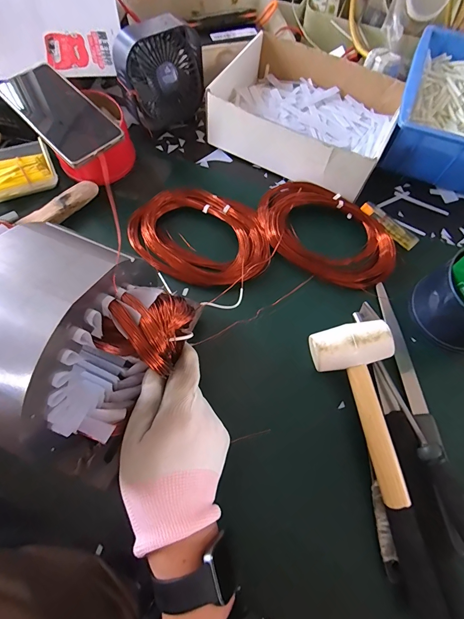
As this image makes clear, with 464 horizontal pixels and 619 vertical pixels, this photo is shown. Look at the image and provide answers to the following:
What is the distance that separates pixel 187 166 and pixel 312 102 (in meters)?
0.212

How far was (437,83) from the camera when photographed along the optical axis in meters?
0.483

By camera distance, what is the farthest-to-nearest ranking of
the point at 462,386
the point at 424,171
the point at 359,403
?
the point at 424,171 → the point at 462,386 → the point at 359,403

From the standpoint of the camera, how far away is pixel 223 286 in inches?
15.67

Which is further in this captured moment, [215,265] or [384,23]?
[384,23]

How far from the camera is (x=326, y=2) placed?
0.540 meters

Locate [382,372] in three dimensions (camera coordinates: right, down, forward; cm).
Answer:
(16.8, 7.0, 36.3)

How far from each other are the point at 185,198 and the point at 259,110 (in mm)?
179

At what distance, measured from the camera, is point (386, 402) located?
0.349 metres

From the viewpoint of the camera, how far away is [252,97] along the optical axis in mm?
484

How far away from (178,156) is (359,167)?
26.4cm

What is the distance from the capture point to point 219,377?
0.380 metres

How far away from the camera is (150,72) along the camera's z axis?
455mm

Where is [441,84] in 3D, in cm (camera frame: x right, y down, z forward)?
(31.0, -33.2, 48.2)

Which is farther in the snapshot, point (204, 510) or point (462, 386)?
point (462, 386)

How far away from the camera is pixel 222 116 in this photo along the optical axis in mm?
451

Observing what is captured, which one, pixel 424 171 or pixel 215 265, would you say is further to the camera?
pixel 424 171

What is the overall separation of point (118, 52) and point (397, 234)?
445 millimetres

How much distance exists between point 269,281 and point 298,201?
12.4cm

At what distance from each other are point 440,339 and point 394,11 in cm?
51.7

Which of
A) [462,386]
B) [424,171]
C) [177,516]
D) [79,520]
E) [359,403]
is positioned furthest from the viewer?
[424,171]

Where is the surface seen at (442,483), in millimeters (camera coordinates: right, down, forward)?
(194, 161, 301)

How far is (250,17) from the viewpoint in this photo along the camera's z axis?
56.0cm
